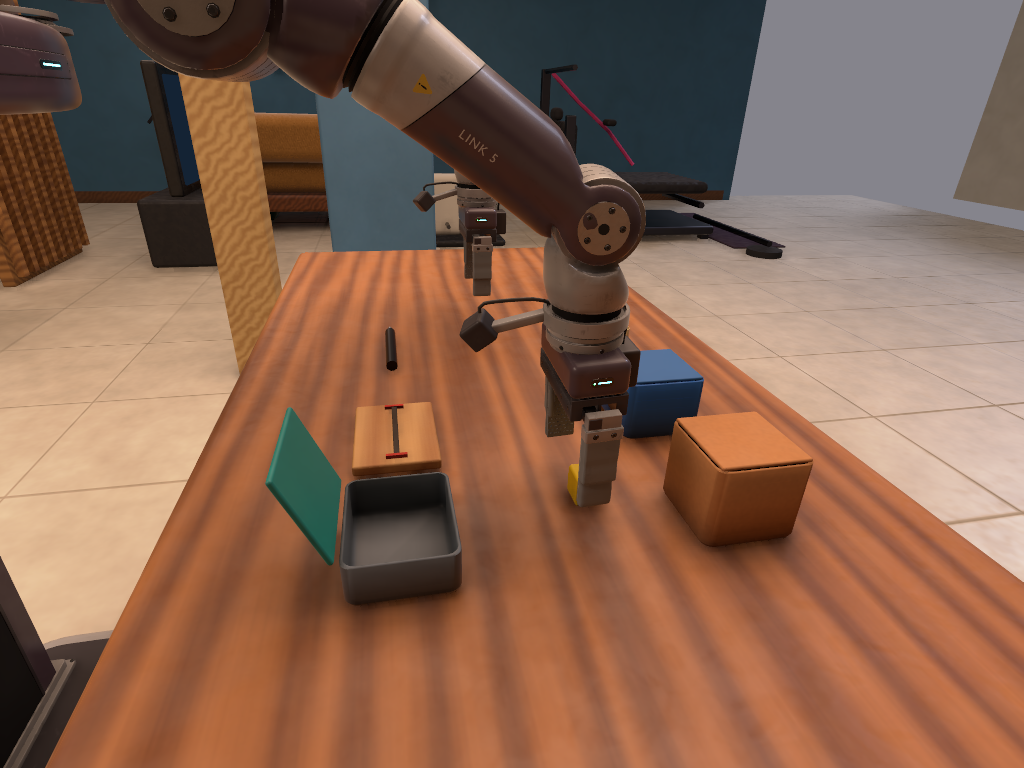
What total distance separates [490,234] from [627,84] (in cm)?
673.1

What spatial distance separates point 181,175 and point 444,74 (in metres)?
4.233

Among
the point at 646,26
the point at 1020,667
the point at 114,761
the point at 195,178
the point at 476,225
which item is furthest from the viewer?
the point at 646,26

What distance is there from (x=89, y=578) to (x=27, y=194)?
3.399m

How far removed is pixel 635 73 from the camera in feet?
21.638

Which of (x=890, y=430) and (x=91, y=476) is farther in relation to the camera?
(x=890, y=430)

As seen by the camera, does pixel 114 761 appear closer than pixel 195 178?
Yes

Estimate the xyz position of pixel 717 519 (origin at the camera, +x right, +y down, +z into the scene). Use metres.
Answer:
(0.173, 0.114, 0.481)

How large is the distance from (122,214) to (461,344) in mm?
6146

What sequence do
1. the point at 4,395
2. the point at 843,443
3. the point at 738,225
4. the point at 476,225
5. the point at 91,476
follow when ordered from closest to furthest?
the point at 476,225
the point at 91,476
the point at 843,443
the point at 4,395
the point at 738,225

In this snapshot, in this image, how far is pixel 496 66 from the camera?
626.9 centimetres

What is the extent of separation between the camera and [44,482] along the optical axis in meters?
1.747

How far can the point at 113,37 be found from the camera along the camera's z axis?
5.484m

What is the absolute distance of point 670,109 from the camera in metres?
6.854

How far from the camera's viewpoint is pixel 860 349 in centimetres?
290.7

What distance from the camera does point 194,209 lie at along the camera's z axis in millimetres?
3763

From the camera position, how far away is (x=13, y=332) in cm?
280.6

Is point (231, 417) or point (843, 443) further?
point (843, 443)

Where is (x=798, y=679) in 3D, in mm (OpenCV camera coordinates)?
(193, 199, 385)

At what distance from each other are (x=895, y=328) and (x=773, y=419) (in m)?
3.119

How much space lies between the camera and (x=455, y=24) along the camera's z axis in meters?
6.016

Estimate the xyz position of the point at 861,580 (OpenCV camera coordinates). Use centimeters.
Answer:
(28.6, 16.1, 46.7)

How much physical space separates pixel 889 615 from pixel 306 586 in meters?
0.449
